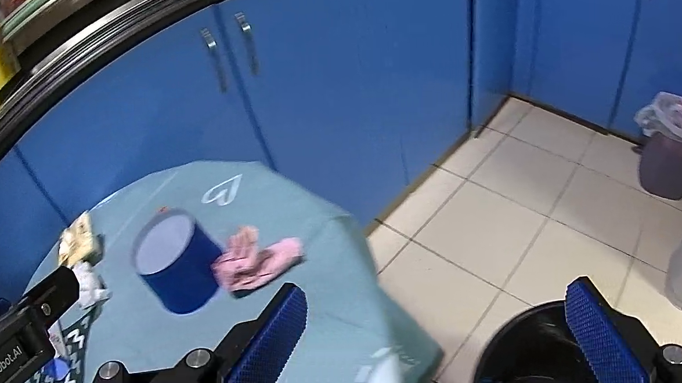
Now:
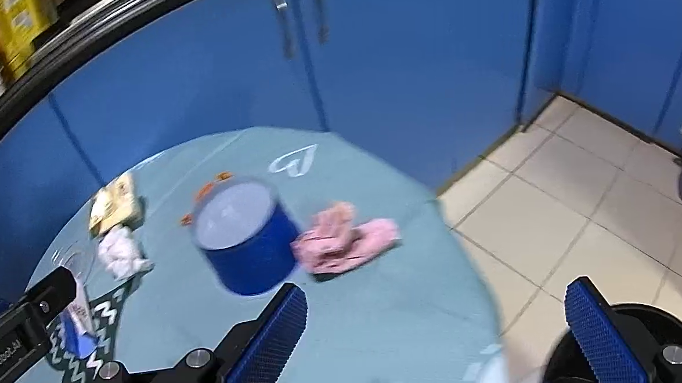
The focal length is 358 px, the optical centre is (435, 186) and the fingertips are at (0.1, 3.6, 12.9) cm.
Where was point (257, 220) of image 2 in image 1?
[179, 247]
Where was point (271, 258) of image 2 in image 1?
[198, 279]
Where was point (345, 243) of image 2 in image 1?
[255, 262]
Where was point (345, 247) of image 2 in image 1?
[256, 266]
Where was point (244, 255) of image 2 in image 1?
[175, 278]
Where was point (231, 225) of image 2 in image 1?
[162, 253]
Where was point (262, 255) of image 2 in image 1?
[189, 277]
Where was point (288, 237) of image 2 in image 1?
[208, 260]
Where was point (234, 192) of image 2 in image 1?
[166, 224]
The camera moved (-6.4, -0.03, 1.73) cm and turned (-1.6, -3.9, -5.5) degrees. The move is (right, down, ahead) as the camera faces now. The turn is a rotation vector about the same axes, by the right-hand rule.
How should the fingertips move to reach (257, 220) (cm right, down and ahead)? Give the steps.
In image 1: (179, 247)
Lens distortion: too large to triangulate
Depth ≈ 21.4 cm
Right of the camera ≈ -11.7 cm
Down from the camera ≈ 2.2 cm
Offset = (right, down, depth) − fingertips = (-11.7, 2.2, 21.4) − (0.1, 3.6, 12.9) = (-11.8, -1.4, 8.5) cm
Would closing now pinch that exact spot? no
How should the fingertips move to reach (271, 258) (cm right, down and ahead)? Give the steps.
In image 1: (198, 279)
Lens distortion: too large to triangulate
Depth ≈ 22.2 cm
Right of the camera ≈ -11.1 cm
Down from the camera ≈ 4.9 cm
Offset = (right, down, depth) − fingertips = (-11.1, 4.9, 22.2) − (0.1, 3.6, 12.9) = (-11.2, 1.3, 9.3) cm
Would closing now pinch that exact spot? no
